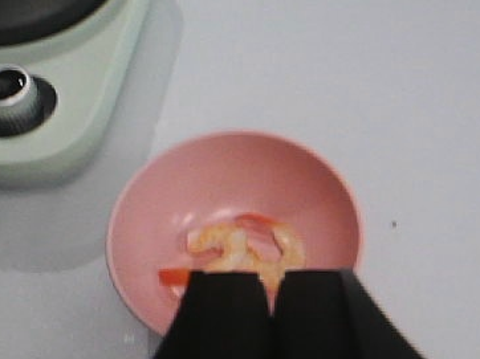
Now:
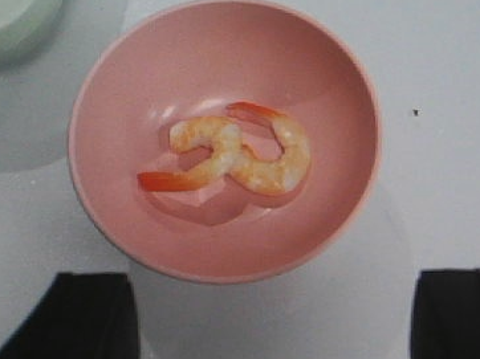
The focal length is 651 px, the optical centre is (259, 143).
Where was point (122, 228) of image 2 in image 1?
[147, 312]
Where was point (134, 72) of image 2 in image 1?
[160, 187]
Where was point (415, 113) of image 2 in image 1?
[394, 225]
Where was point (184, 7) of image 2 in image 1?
[203, 135]
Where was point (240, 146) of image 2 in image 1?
[246, 249]
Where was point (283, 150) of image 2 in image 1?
[282, 252]
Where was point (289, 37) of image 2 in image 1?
[286, 160]
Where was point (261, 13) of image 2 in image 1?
[264, 141]
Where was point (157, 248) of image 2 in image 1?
hidden
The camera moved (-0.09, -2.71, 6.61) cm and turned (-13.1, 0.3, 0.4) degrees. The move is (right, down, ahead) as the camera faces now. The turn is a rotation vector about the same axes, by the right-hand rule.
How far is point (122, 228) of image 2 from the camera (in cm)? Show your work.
Match in image 1: (147, 312)
Lens distortion: small
With the camera's turn undone = (147, 312) rotated by (13.1, -0.3, -0.4) degrees = (148, 160)
Disparity in y = 160 − 228 = -68 px
Pixels from centre = 160 − 143 = 17 px
Depth = (focal length × move down − pixels from centre × move ahead) / disparity = (651 × (-2.71) − 17 × 6.61) / (-68) = (-1764.21 − 112.37) / (-68) = -1876.58 / (-68) = 27.6 cm
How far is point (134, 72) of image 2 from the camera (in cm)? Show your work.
Match in image 1: (160, 187)
Lens distortion: small
With the camera's turn undone = (160, 187) rotated by (13.1, -0.3, -0.4) degrees = (155, 38)
Disparity in y = 38 − 72 = -34 px
Pixels from centre = 38 − 143 = -105 px
Depth = (focal length × move down − pixels from centre × move ahead) / disparity = (651 × (-2.71) − (-105) × 6.61) / (-34) = (-1764.21 − (-694.05)) / (-34) = -1070.16 / (-34) = 31.5 cm
